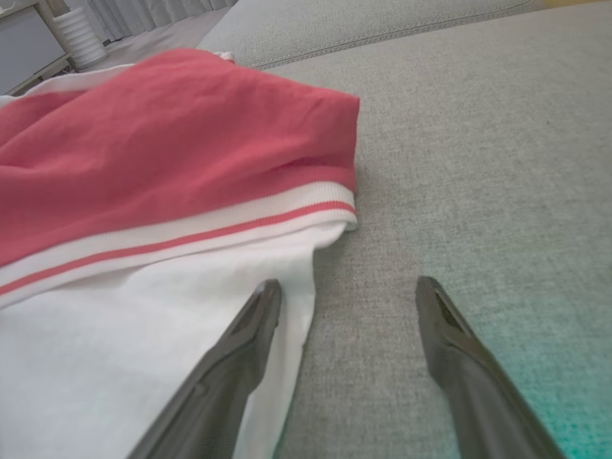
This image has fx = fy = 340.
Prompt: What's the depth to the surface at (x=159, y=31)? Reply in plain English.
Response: The estimated depth of the surface at (x=159, y=31) from the camera is 319.7 cm.

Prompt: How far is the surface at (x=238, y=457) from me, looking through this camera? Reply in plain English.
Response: Measured from the camera, the surface at (x=238, y=457) is 8.0 cm away.

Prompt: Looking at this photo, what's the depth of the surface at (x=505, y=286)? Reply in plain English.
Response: The range from the camera to the surface at (x=505, y=286) is 9.1 cm.

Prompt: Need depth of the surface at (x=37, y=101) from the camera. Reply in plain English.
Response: In this image, the depth of the surface at (x=37, y=101) is roughly 16.6 cm.

